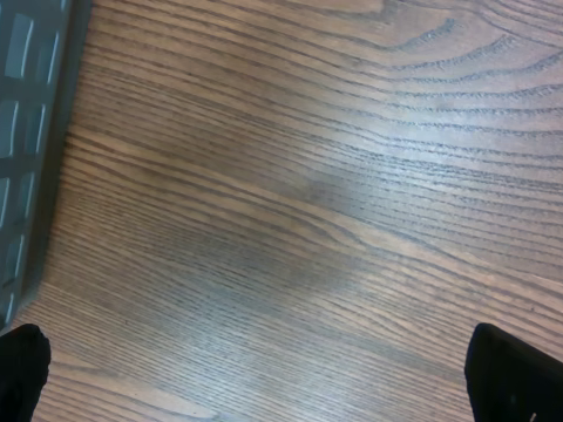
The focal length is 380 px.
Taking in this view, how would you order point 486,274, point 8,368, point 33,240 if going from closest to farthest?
point 8,368
point 33,240
point 486,274

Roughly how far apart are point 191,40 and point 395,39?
0.386ft

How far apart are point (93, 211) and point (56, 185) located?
29 mm

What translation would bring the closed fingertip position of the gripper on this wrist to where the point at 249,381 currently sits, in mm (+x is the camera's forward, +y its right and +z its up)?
(165, -14, -83)

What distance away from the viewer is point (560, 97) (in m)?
0.222

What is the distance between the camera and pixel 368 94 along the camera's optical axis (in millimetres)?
225

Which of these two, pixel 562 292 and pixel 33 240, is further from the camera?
pixel 562 292

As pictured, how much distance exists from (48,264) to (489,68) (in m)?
0.302

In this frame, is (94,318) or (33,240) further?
(94,318)

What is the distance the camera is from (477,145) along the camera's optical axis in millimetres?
228

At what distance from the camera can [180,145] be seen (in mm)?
234

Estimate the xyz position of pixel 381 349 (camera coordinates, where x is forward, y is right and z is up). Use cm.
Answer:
(25.2, 6.4, -9.0)

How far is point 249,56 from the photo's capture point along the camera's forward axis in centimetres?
22.3

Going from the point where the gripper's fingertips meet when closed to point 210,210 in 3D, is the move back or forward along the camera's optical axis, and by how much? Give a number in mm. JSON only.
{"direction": "forward", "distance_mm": 145}

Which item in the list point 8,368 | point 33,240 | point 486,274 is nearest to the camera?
point 8,368

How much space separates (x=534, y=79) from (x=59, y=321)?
337 millimetres

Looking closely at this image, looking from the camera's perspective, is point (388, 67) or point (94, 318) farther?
point (94, 318)

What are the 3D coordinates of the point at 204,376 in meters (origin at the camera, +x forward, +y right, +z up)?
(0.261, -0.054, -0.116)

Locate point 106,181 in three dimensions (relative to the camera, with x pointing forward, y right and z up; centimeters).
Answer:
(23.9, -11.4, 1.9)

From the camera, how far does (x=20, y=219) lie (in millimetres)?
193

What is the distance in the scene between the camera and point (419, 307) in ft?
0.808

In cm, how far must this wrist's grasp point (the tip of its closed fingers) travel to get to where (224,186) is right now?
15.3

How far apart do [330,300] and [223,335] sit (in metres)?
0.076

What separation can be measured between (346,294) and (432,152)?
100 millimetres

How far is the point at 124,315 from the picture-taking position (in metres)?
0.255

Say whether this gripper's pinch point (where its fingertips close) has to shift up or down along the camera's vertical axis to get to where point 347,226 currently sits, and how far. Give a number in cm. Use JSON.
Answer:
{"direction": "up", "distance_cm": 2.4}

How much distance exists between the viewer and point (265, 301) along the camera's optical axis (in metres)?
0.249
